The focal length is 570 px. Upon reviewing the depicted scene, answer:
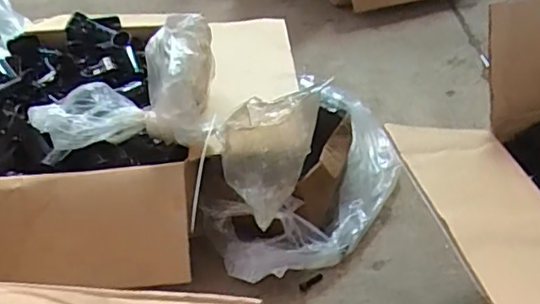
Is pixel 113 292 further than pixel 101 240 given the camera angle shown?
No

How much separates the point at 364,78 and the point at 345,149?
0.834 ft

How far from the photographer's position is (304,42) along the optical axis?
103.7 centimetres

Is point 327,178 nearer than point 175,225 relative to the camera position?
No

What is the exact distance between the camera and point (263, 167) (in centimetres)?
57.7

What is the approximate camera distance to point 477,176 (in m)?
0.553

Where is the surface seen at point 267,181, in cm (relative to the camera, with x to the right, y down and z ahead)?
(-0.2, 3.1, 58.3)

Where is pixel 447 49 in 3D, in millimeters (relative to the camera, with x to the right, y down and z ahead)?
(303, -175, 964)

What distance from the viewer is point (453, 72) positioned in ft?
3.035

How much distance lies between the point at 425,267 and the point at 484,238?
17.6 centimetres

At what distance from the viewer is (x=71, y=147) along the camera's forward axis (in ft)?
2.130

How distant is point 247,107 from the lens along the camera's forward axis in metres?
0.564

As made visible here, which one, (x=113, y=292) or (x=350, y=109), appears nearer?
(x=113, y=292)

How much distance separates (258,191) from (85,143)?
8.30 inches

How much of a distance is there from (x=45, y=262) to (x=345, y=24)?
0.667m

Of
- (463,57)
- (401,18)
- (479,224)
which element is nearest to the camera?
(479,224)

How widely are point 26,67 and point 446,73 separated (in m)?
0.659

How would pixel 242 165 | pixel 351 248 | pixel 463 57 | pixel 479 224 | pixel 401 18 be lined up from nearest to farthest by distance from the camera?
1. pixel 479 224
2. pixel 242 165
3. pixel 351 248
4. pixel 463 57
5. pixel 401 18

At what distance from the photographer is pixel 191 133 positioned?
64.2cm

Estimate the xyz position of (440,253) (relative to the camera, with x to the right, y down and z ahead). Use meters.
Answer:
(0.199, 0.119, 0.661)

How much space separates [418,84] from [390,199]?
0.267 meters

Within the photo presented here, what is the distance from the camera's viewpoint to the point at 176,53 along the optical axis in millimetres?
649

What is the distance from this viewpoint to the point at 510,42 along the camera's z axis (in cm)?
59.1
